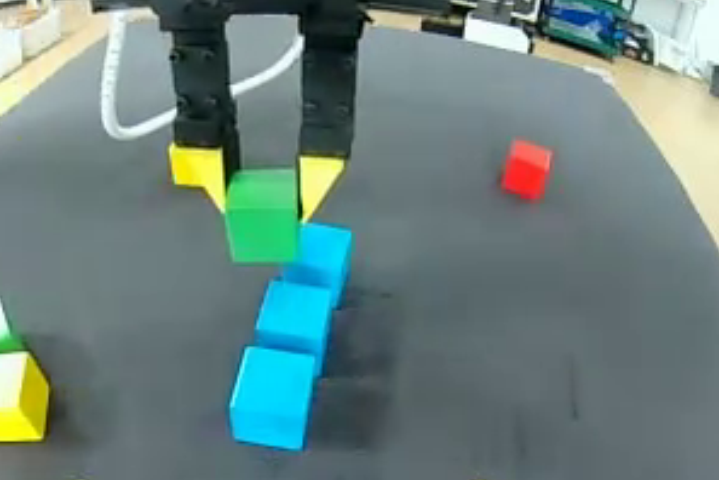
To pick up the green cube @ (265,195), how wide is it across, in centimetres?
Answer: 3.1 cm
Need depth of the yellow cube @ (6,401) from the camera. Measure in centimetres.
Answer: 18.9 cm
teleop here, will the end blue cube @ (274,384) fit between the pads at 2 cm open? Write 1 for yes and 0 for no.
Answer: 0
